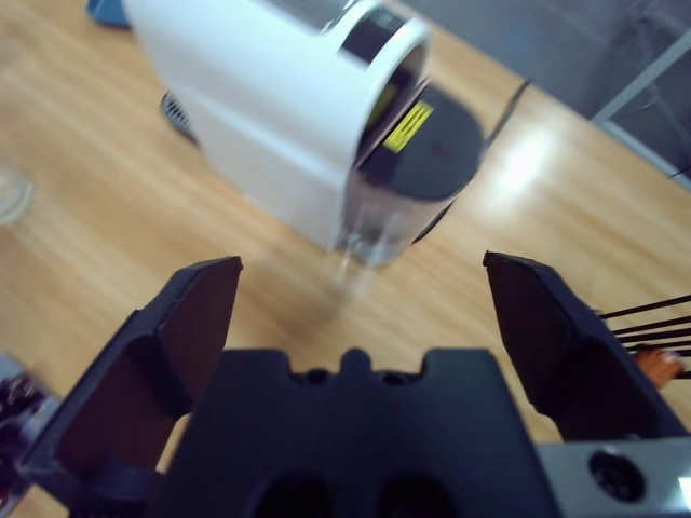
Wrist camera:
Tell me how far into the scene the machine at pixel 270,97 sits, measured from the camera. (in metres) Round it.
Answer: 0.20 metres.
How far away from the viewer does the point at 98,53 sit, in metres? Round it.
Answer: 0.40 metres.
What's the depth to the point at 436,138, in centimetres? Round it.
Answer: 23 centimetres.
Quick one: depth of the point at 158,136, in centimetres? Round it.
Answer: 38 centimetres.
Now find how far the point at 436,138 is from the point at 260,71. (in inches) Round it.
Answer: 5 inches.
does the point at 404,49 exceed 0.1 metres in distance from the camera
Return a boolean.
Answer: True
